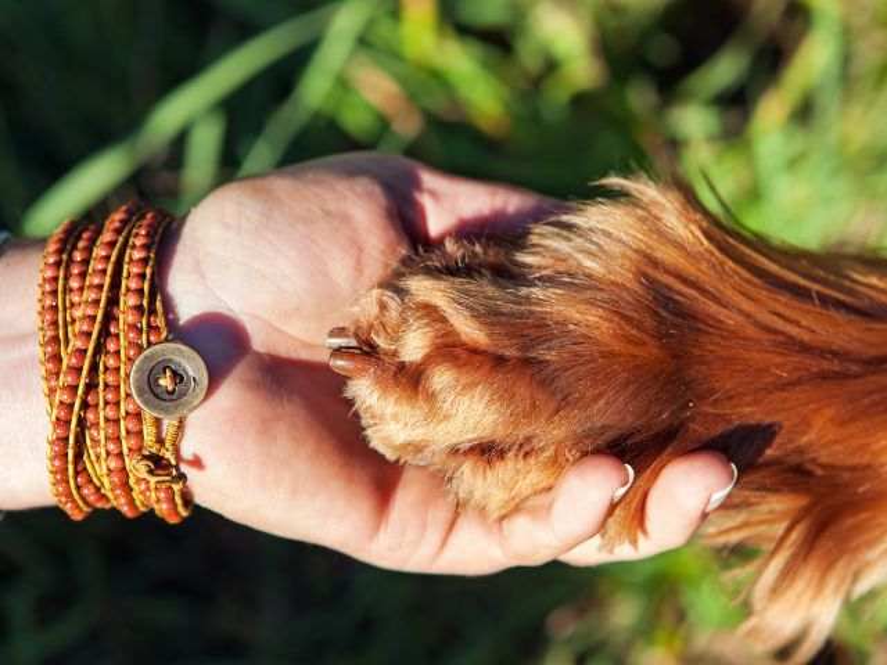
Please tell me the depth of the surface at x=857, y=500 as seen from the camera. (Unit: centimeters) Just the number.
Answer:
36.6
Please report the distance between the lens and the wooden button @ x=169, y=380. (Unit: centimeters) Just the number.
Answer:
36.9
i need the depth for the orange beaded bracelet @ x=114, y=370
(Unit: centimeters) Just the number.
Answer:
37.0
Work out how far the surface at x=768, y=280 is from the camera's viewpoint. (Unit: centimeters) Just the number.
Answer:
36.9
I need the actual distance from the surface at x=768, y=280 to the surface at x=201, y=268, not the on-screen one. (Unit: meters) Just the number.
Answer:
0.121
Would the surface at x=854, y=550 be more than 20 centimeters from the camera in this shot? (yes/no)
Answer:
Yes
